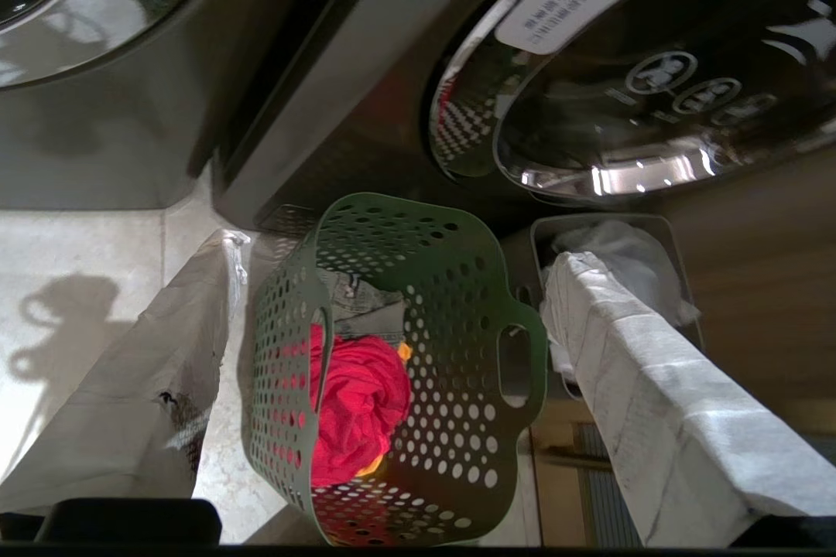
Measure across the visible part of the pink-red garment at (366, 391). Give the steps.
Actual size ≈ 19.4 cm
Endpoints: (353, 477), (375, 336)
Apparent size = √((375 − 353)² + (477 − 336)²) = 143 px
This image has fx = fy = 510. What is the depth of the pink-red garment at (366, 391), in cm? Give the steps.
Depth = focal length × actual size ÷ apparent size = 510 × 19.4 ÷ 143 = 69.2 cm
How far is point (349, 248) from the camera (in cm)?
73.0
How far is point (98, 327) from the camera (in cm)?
69.0
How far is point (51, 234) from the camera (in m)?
0.686
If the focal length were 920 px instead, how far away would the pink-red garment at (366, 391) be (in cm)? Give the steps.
Depth = focal length × actual size ÷ apparent size = 920 × 19.4 ÷ 143 = 124.8 cm
